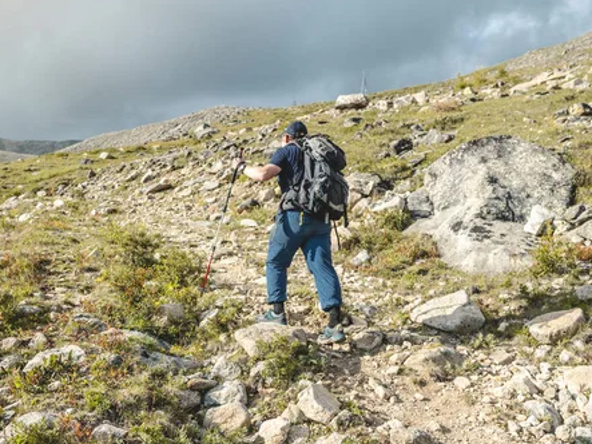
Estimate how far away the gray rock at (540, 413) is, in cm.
461.7
